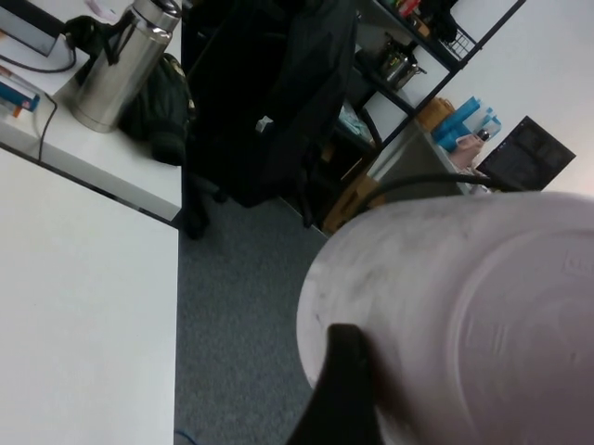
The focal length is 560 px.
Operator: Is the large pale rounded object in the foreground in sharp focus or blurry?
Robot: Blurry
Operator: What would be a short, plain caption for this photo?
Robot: Tilted view of a cluttered office
Operator: Find the real distance, not the image one, between the point at (x=464, y=314) and point (x=283, y=85). Report lengths in meters. A rough figure will do. Tell me briefly.
Robot: approx 1.45 meters
Operator: In this picture, how far from the camera is the point at (x=464, y=314) in meters? A rough figure will do. Answer in a sentence.
Robot: It's 0.09 meters away.
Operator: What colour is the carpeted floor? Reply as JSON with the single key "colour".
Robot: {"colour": "grey"}
Operator: Which of these two is further from the camera: point (x=433, y=404), point (x=283, y=85)? Tell me briefly.
Robot: Probably point (x=283, y=85).
